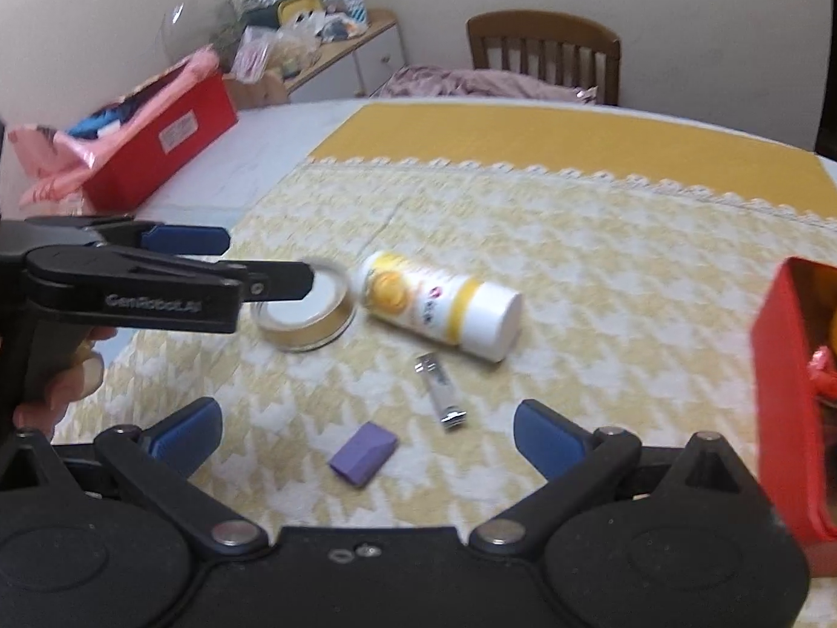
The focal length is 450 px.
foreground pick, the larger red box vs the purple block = The purple block.
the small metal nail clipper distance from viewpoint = 264 millimetres.
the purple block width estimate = 23 millimetres.
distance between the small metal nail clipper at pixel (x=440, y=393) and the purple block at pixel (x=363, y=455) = 61 millimetres.
